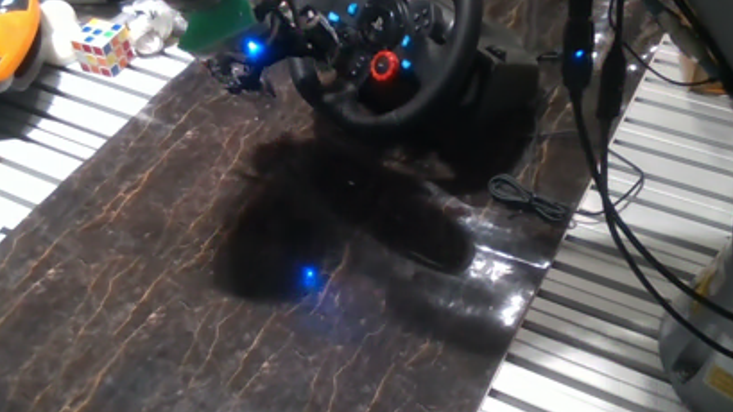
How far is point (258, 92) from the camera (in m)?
1.00
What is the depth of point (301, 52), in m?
0.94
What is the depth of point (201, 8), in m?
0.79
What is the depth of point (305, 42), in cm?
95.5
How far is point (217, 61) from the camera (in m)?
0.94
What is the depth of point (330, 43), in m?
0.95
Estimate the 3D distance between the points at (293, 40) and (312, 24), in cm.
3.1
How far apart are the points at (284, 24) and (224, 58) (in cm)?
8.8
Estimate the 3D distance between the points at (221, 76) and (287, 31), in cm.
9.7
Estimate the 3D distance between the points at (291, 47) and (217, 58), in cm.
8.5
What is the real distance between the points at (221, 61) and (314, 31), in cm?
11.3
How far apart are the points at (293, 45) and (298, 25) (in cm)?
2.6
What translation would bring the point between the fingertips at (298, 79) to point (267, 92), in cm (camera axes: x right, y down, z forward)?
-3.7, 1.6, -0.6
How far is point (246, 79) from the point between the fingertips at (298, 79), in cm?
6.9
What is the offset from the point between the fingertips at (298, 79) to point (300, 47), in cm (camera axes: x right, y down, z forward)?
1.1, -2.7, -6.3
